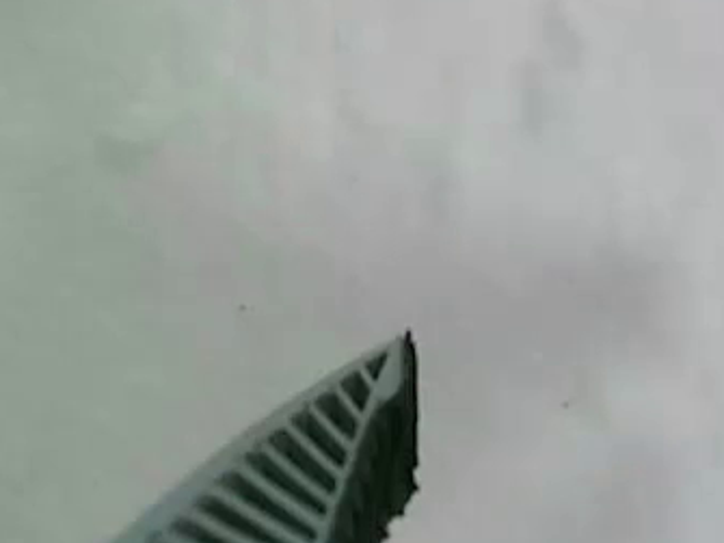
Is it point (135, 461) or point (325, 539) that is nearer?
point (325, 539)

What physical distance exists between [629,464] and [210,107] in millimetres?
91

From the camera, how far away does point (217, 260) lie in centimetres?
17.1

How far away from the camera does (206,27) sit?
17.0 cm

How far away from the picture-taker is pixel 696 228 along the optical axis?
0.483 feet

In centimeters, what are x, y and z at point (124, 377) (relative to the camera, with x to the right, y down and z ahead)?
(-4.0, 1.8, 17.6)

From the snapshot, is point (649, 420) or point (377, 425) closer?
point (377, 425)

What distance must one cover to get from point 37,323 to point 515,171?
0.088 meters

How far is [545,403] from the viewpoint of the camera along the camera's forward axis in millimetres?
155

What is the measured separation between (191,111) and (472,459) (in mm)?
76

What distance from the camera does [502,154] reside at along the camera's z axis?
15.6 centimetres

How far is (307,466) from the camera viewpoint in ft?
0.341

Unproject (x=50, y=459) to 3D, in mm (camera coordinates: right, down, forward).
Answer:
(-53, 32, 180)

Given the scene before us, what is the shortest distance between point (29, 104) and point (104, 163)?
0.060 feet

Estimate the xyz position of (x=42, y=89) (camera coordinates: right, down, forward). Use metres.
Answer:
(-0.056, -0.032, 0.180)

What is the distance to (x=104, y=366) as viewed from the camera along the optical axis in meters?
0.177

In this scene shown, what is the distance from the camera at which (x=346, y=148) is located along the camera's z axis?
0.163 meters

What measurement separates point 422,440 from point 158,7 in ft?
0.286

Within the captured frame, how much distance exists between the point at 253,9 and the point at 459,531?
0.305ft

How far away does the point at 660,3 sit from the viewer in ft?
0.485

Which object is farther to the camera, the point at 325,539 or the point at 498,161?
the point at 498,161

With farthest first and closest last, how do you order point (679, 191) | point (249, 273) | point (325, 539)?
point (249, 273) → point (679, 191) → point (325, 539)

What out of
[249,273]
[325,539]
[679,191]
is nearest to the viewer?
[325,539]
